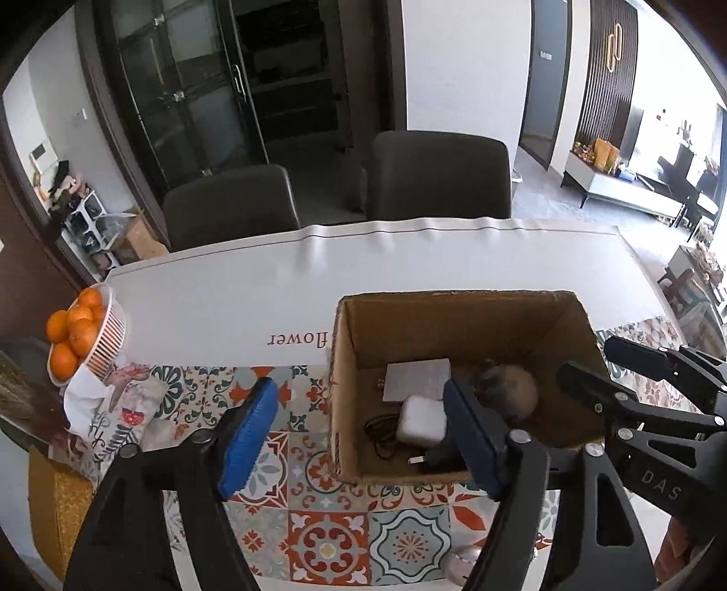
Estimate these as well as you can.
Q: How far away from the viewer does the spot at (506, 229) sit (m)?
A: About 0.504 meters.
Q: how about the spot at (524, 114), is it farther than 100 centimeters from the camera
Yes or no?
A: Yes.
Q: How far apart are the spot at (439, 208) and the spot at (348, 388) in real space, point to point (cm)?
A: About 57.1 centimeters.
